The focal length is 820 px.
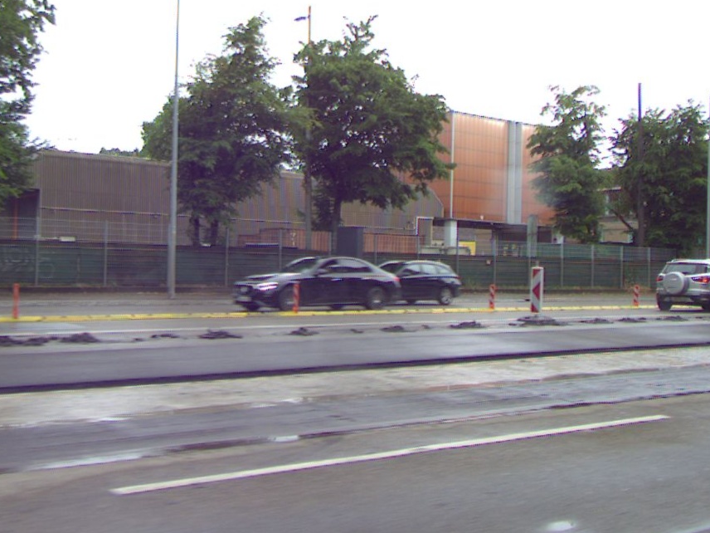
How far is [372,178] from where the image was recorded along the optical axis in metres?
33.6

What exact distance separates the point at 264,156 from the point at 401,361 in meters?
20.7

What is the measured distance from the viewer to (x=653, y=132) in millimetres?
49065

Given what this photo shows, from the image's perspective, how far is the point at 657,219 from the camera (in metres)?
50.7

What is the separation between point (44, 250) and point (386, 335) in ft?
54.5

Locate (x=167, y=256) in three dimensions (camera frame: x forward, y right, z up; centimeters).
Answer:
(2550, -595, 29)

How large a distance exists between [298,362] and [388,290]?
42.4 feet

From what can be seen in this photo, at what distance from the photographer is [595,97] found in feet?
163

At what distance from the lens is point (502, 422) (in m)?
7.60

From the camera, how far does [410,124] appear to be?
1367 inches

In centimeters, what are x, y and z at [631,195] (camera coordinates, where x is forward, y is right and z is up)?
(5155, 1571, 399)

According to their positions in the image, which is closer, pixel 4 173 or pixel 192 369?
pixel 192 369

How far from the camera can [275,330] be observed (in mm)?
13895

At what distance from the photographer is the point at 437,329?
1497 centimetres

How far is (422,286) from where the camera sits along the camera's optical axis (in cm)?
2877

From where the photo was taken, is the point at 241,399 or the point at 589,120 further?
the point at 589,120

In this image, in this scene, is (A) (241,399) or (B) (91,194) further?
(B) (91,194)

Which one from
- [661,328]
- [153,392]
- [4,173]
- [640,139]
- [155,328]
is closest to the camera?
[153,392]

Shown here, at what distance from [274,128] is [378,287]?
9659mm

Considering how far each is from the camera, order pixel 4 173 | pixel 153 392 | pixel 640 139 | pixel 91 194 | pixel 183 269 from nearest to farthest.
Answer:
pixel 153 392 < pixel 4 173 < pixel 183 269 < pixel 91 194 < pixel 640 139

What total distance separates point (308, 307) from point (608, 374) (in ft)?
32.1

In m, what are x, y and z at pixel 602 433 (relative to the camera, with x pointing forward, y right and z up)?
(7.49, 2.05, -1.36)

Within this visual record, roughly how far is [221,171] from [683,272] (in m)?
15.4
